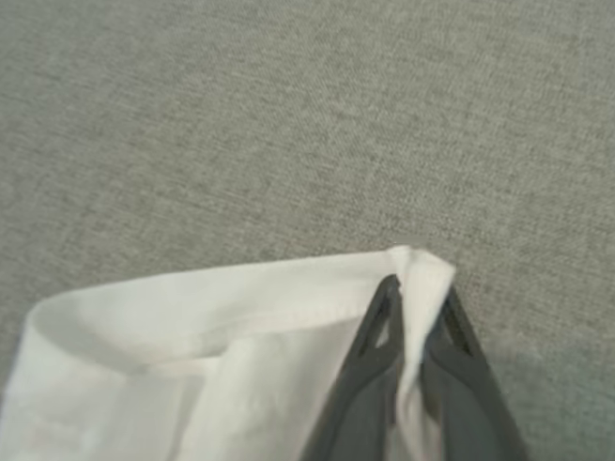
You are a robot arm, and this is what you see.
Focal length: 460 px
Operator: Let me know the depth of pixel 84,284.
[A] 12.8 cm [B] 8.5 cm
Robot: A
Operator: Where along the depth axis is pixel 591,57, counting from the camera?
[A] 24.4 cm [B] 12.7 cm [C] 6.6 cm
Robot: B
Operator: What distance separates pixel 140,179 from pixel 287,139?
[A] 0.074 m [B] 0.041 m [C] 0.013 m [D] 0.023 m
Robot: B
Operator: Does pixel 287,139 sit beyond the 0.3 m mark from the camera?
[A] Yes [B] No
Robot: B
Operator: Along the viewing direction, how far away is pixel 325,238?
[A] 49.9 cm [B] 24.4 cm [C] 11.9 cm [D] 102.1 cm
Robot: C
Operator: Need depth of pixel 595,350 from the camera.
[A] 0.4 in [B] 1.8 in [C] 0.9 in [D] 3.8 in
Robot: D
